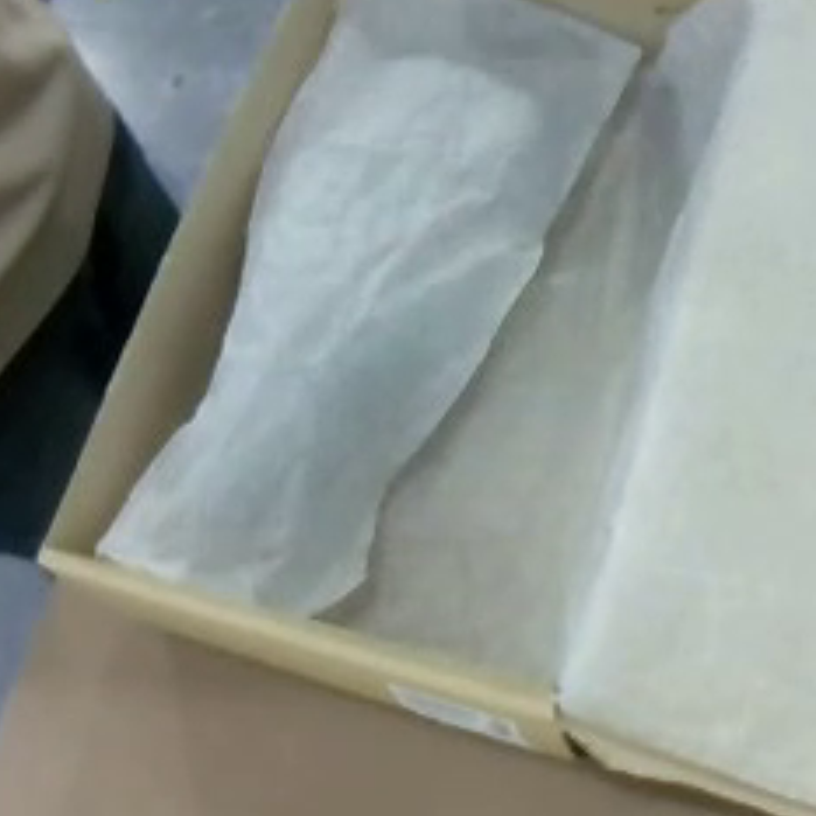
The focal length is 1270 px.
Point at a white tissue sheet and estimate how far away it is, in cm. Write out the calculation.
Location: (436, 138)
Edges: (251, 242), (480, 354)
Apparent size = sqrt((480 - 251)^2 + (354 - 242)^2) = 255 px
Physical size ≈ 11.3 cm
Distance = focal length * physical size / apparent size = 1270 * 11.3 / 255 = 56.3 cm
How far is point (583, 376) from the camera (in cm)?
58.4
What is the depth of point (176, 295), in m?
0.523
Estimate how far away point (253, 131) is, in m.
0.545
